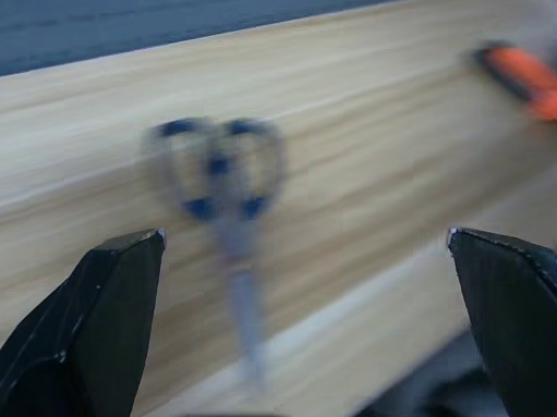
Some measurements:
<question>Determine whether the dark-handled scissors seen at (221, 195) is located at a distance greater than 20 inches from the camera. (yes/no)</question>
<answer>no</answer>
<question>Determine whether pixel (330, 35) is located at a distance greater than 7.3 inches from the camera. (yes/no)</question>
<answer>yes</answer>
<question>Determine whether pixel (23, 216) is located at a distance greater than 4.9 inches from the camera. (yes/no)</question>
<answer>yes</answer>
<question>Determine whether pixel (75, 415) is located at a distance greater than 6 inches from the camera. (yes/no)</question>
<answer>no</answer>
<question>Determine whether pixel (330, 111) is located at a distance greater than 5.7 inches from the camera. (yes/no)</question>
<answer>yes</answer>
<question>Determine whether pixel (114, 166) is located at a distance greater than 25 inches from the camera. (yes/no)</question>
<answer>no</answer>
